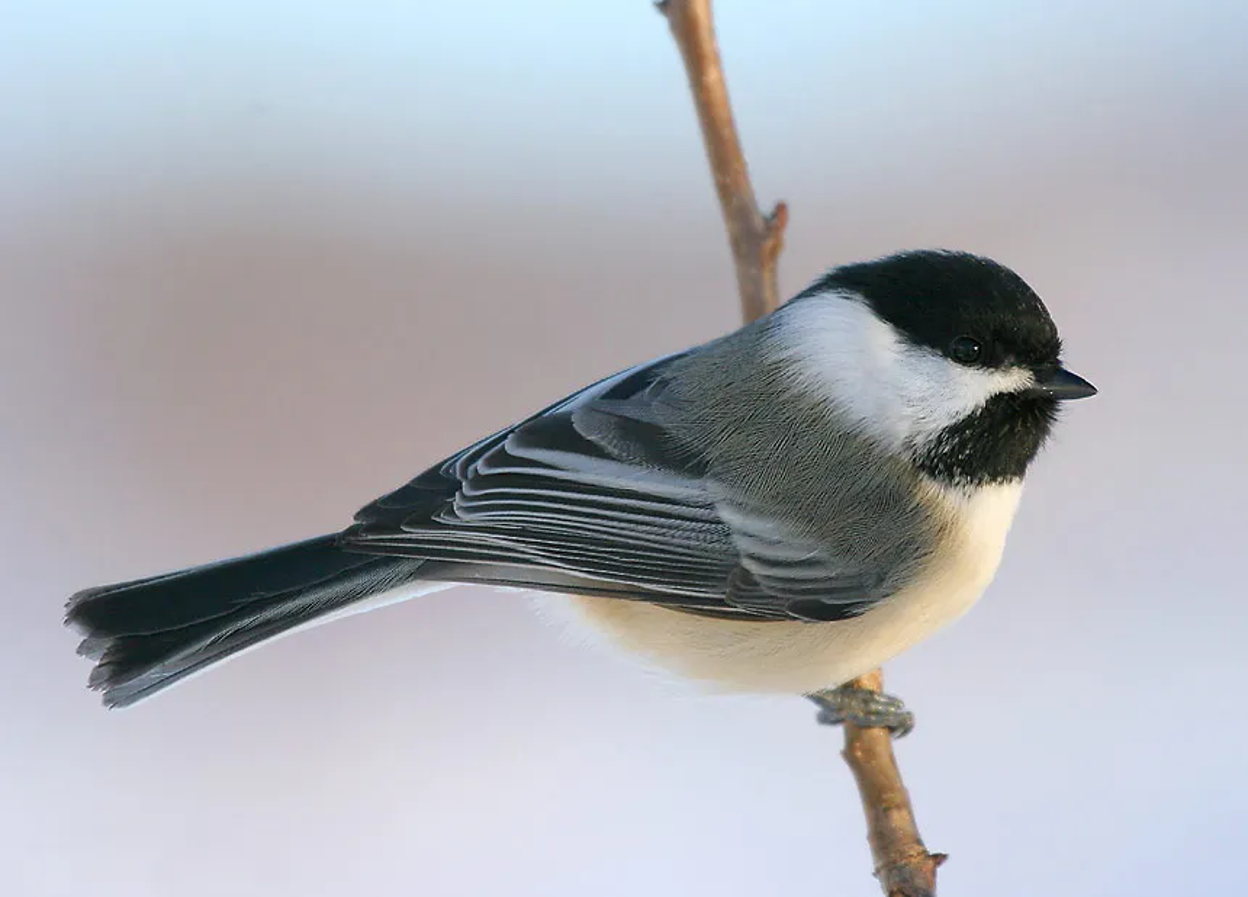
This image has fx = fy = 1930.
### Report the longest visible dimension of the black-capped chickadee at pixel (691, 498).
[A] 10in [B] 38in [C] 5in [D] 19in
[C] 5in

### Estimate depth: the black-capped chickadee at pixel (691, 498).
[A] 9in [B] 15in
[A] 9in

